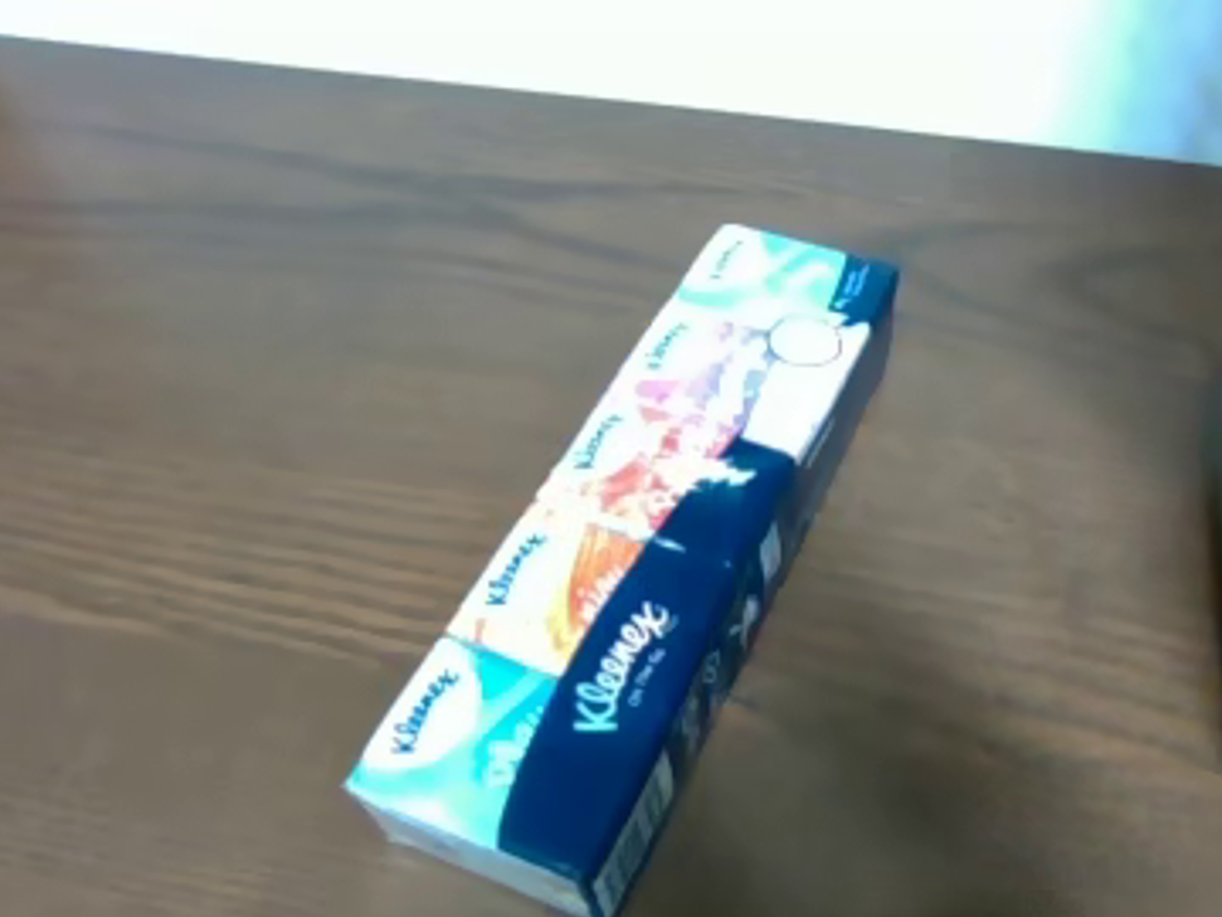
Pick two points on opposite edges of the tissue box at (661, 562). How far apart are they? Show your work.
Physical size ≈ 8.2 cm
Endpoints: (535, 500), (764, 613)
Size in the image = sqrt((764 - 535)^2 + (613 - 500)^2) = 255 px
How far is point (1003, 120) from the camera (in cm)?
55.2
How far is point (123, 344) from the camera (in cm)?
46.8
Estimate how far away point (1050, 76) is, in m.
0.53
